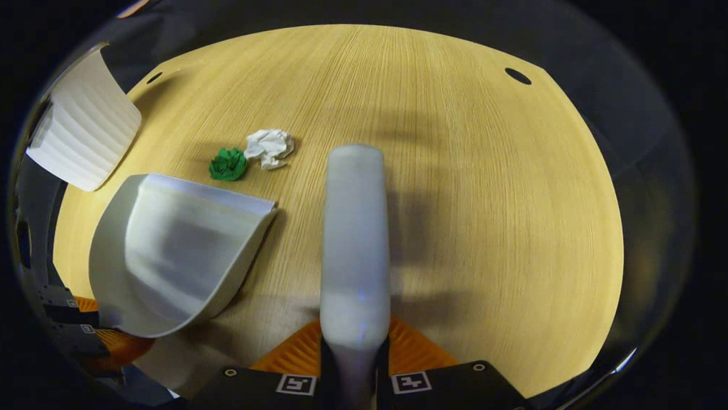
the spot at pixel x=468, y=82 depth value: 24.2 centimeters.
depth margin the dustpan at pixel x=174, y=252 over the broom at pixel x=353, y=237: 3.8 centimeters.
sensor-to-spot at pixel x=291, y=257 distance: 15.7 centimeters.
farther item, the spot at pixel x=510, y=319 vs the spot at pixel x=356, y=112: The spot at pixel x=356, y=112.
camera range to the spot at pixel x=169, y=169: 19.1 centimeters.
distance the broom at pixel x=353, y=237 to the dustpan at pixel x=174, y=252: 17.5 centimeters.
